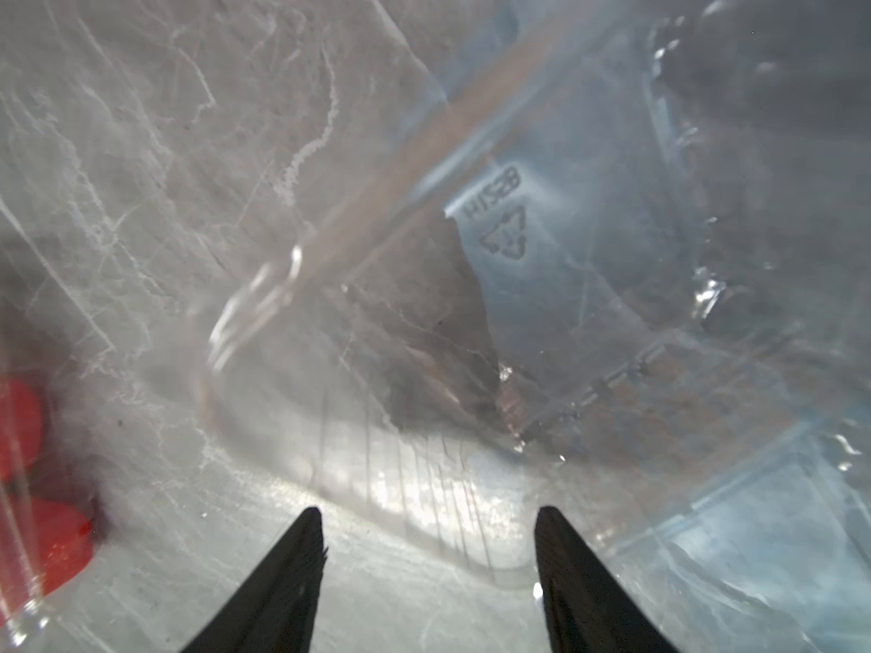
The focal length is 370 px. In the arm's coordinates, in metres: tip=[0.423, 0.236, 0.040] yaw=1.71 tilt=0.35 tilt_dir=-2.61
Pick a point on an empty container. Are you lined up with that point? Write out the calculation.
Empty container: pixel (416, 486)
Where the gripper would land: (444, 474)
Offset right in the image: about -0.009 m
Offset up in the image: about -0.005 m
Image right, in the arm's axes = (cos(yaw), sin(yaw)) = (cos(1.71), sin(1.71)) = (-0.139, 0.990)
Image up, in the arm's axes = (-sin(yaw), cos(yaw)) = (-0.990, -0.139)
Move = offset right * image right + offset up * image up = -0.009 * (-0.139, 0.990) + (-0.005) * (-0.990, -0.139) = (0.006, -0.008) m
New position = tip + move = (0.423, 0.236) + (0.006, -0.008) = (0.429, 0.228) m
Length of the move = sqrt(0.006^2 + (-0.008)^2) = 0.010 m
Lined up (within 0.02 m)? 0.010 < 0.02, so yes
